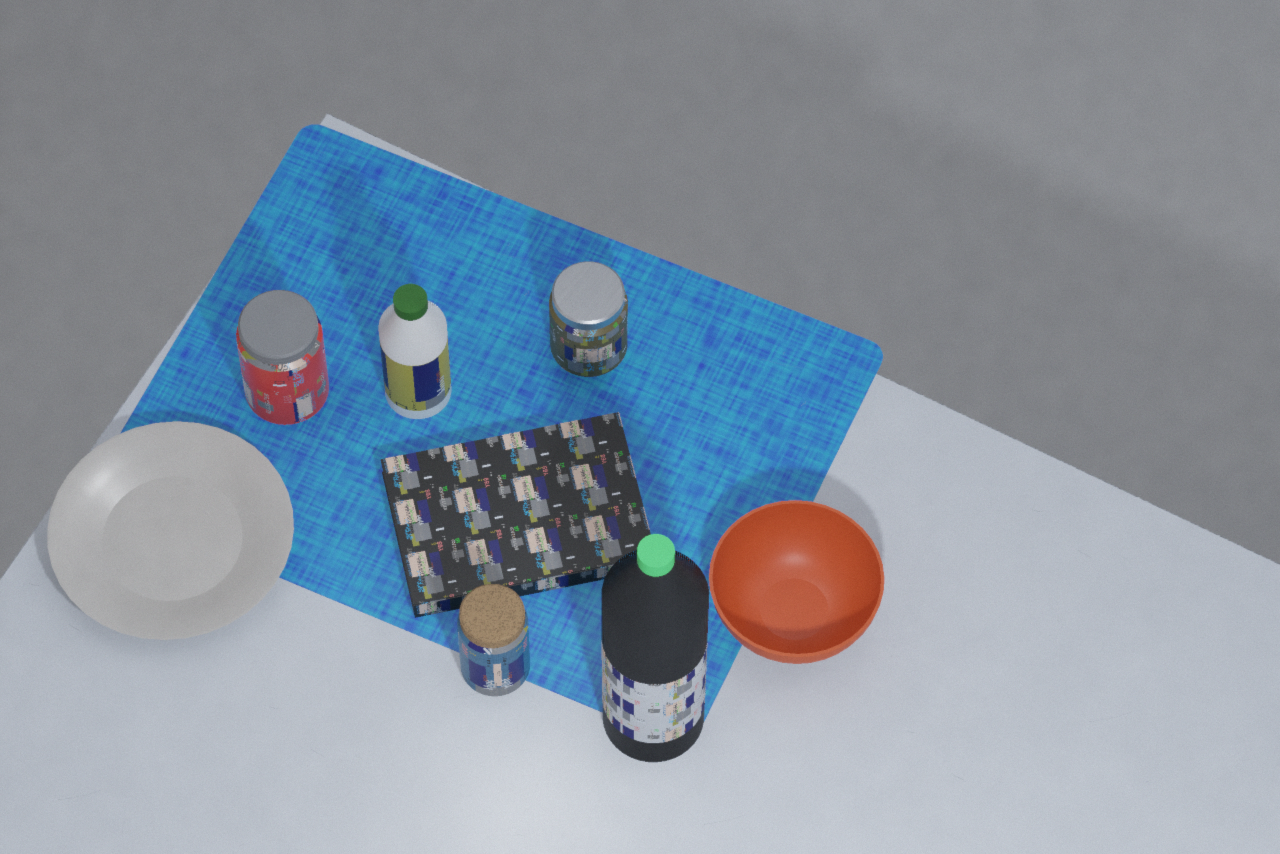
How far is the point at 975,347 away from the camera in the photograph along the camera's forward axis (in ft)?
14.671

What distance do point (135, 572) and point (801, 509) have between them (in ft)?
1.924

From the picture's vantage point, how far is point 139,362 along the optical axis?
4.458m

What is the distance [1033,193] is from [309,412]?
3.815ft

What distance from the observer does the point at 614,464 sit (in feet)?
12.013

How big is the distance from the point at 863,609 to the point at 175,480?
24.49 inches

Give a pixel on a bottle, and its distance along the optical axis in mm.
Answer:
(654, 651), 3358 mm

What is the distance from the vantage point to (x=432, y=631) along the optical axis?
11.837 feet

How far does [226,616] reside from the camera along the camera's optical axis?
3593 mm

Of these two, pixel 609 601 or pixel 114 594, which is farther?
pixel 114 594

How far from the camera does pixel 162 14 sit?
4.678 m

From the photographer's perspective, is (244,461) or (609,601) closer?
(609,601)

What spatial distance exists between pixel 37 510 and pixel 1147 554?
51.29 inches

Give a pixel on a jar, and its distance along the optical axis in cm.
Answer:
(282,357), 360.3 cm

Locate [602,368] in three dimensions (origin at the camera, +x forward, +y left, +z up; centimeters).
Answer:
(371.7, 3.4, 5.3)

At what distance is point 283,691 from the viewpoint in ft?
11.746

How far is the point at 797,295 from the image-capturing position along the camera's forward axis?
14.772 ft

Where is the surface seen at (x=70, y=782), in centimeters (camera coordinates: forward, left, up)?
(353.8, 48.7, -30.4)

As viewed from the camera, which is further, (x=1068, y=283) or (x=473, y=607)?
(x=1068, y=283)
